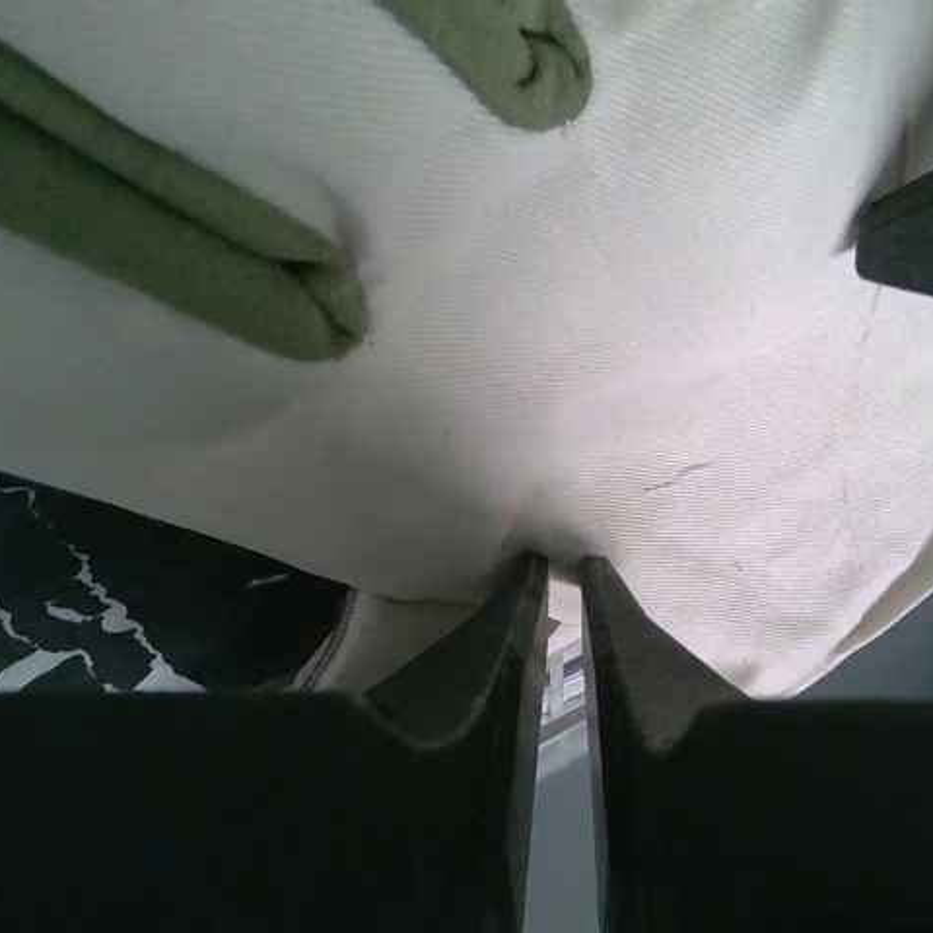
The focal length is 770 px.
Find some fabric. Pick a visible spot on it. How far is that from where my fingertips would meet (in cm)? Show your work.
Where the fingertips would meet: pixel (560, 569), depth: about 14.9 cm
Fabric: pixel (49, 170), depth: about 7.3 cm
Ahead = object depth - fingertip depth = 7.3 - 14.9 = -7.6 cm
Right of the fingertips: about -5.0 cm
Down from the fingertips: about -4.8 cm
Distance = sqrt(ahead^2 + right^2 + down^2) = sqrt((-7.6)^2 + (-5.0)^2 + (-4.8)^2) = 10.3 cm
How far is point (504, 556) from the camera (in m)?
0.144
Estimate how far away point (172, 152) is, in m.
0.080
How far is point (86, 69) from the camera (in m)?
0.072
